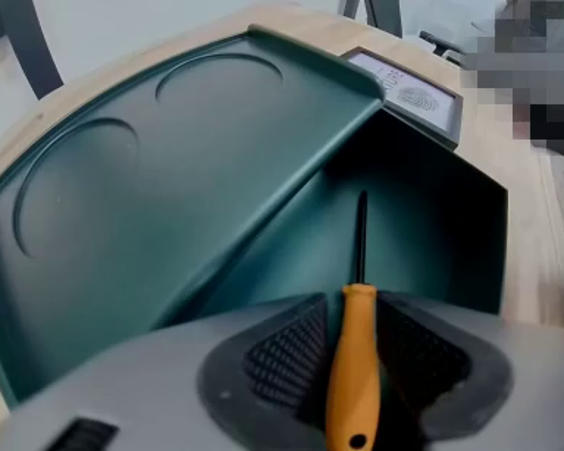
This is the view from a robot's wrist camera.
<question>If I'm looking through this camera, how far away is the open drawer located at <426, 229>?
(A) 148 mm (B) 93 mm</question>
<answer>(A) 148 mm</answer>
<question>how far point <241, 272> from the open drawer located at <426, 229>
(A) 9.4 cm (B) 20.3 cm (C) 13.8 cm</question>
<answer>(C) 13.8 cm</answer>
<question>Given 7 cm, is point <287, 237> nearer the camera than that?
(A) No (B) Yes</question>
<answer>(A) No</answer>
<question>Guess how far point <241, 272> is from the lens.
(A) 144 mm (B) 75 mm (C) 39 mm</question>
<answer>(A) 144 mm</answer>
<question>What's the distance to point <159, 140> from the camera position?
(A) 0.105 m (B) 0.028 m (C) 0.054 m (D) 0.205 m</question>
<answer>(A) 0.105 m</answer>
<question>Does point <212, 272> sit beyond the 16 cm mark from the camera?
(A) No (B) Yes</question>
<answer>(A) No</answer>
